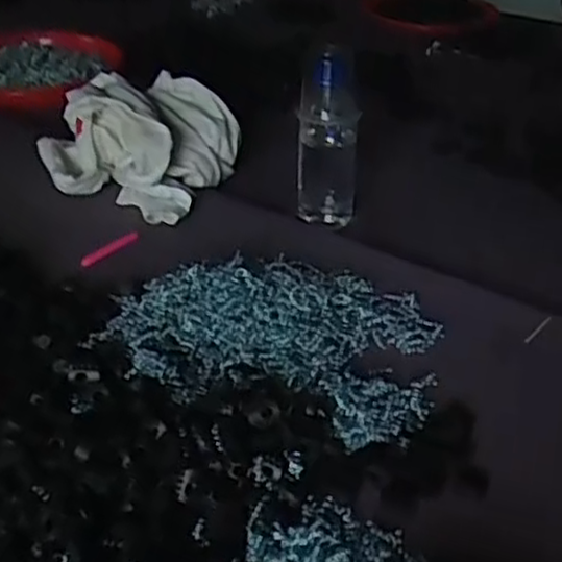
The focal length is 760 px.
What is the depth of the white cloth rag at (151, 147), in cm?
81.5
